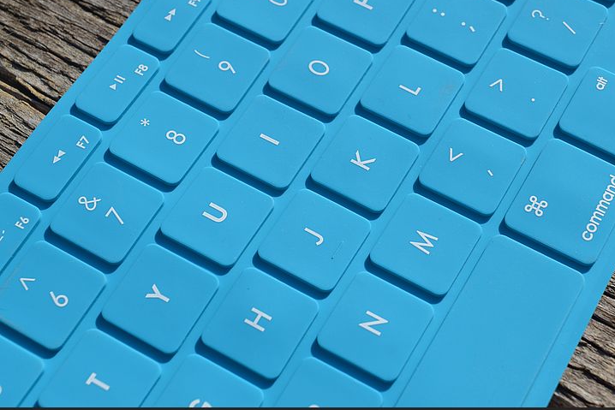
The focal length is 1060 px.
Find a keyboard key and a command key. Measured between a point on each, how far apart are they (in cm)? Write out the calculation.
Keyboard key: pixel (504, 346), depth: about 18.7 cm
Command key: pixel (570, 201), depth: about 19.5 cm
Gap in the image plane: about 2.9 cm
Depth gap = 19.5 - 18.7 = 0.8 cm
Distance = sqrt(gap in the image plane^2 + depth gap^2) = sqrt(2.9^2 + 0.8^2) = 3.0 cm
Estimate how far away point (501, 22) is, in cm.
21.0
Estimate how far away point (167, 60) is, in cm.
20.8
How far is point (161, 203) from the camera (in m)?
0.196
